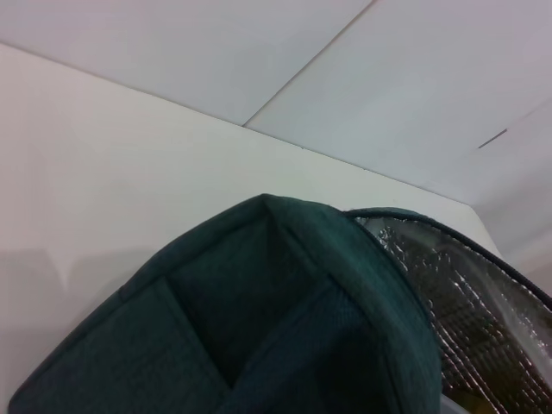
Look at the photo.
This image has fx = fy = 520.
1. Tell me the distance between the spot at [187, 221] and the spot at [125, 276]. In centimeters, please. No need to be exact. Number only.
8
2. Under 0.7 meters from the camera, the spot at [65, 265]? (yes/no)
yes
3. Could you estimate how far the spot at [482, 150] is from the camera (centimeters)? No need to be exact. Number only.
76
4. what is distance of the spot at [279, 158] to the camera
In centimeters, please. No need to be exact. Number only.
55
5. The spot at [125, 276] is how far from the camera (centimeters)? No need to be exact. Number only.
33
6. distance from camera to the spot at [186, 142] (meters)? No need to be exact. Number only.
0.45
